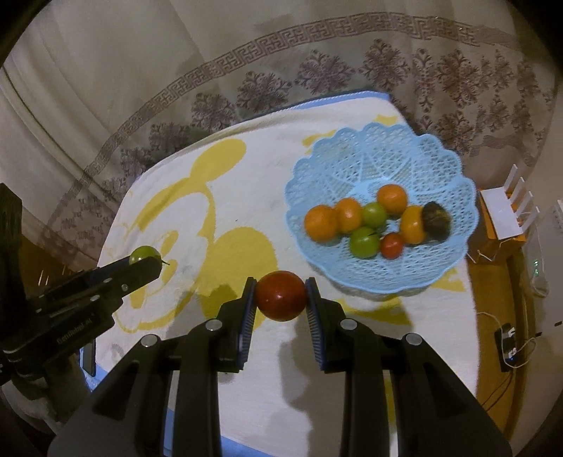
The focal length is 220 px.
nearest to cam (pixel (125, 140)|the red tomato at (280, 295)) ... red tomato at (280, 295)
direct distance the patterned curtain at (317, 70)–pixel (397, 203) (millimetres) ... 389
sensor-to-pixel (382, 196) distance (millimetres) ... 219
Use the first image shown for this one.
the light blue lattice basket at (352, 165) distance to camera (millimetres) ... 273
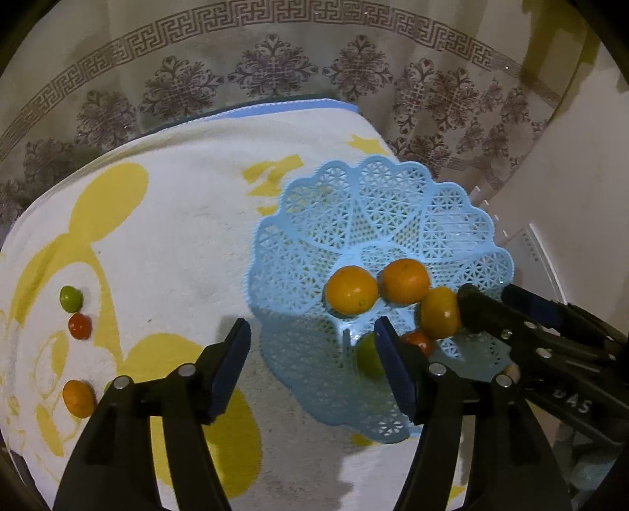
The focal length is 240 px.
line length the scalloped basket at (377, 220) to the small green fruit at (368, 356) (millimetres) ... 122
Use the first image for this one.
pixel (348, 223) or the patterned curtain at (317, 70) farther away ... patterned curtain at (317, 70)
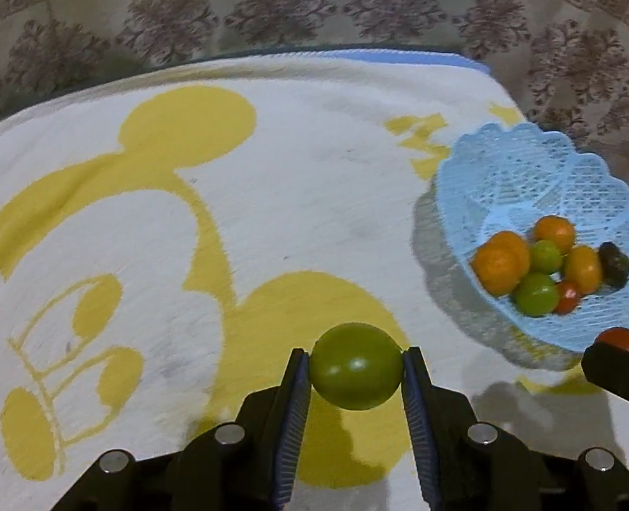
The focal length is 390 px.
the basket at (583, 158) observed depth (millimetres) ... 302
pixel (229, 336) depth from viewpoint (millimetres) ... 271
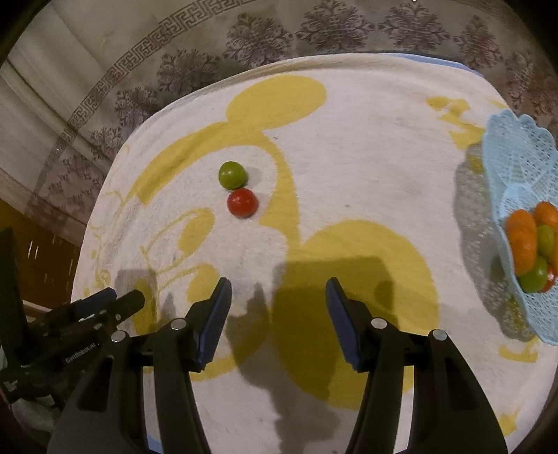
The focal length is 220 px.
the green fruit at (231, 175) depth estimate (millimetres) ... 208
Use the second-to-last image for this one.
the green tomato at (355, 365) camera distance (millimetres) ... 112
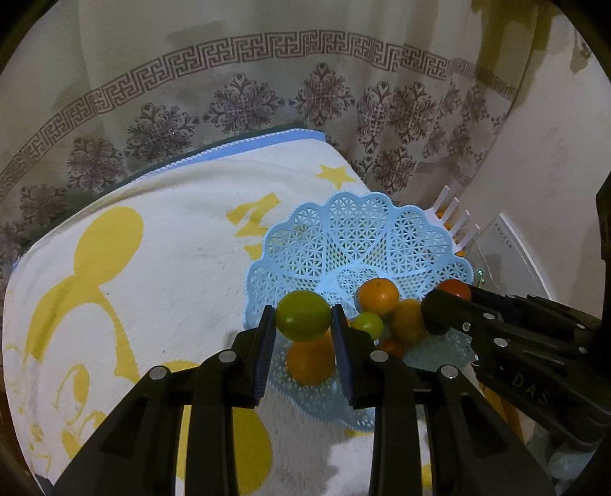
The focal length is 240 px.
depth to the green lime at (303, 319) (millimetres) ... 113
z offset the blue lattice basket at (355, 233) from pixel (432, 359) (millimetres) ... 67
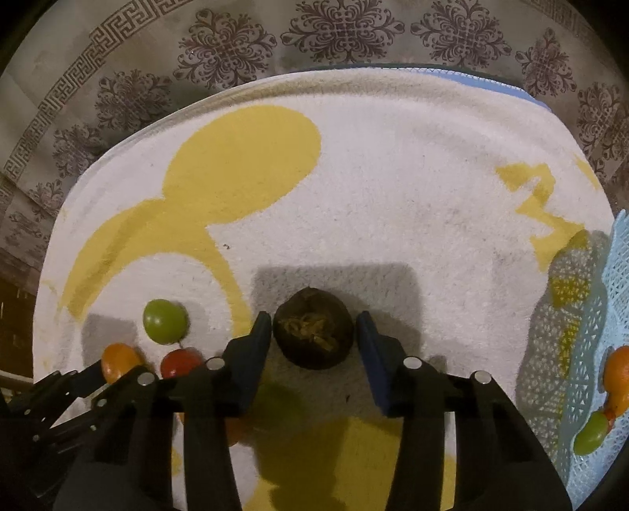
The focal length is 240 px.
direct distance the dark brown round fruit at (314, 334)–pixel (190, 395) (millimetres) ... 60
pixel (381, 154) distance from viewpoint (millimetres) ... 154
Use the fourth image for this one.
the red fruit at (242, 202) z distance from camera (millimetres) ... 194
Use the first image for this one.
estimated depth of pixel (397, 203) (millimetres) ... 209
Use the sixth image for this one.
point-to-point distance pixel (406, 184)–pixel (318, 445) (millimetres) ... 166
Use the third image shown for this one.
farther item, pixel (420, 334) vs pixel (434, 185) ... pixel (434, 185)
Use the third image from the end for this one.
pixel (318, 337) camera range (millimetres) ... 150
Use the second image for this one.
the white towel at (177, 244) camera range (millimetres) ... 207
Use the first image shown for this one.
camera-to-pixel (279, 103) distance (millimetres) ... 485
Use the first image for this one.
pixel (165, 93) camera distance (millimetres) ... 424
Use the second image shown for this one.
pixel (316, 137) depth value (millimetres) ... 266
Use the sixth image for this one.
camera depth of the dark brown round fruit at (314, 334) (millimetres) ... 104
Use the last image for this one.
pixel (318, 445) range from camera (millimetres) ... 105
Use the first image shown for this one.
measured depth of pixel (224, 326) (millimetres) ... 78
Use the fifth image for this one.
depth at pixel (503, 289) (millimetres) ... 659
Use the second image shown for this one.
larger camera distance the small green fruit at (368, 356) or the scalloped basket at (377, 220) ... scalloped basket
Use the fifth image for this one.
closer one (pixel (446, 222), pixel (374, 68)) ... pixel (374, 68)
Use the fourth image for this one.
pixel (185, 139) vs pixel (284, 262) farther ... pixel (185, 139)
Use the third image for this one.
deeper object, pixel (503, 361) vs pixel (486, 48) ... pixel (486, 48)
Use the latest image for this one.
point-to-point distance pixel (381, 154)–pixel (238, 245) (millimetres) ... 116
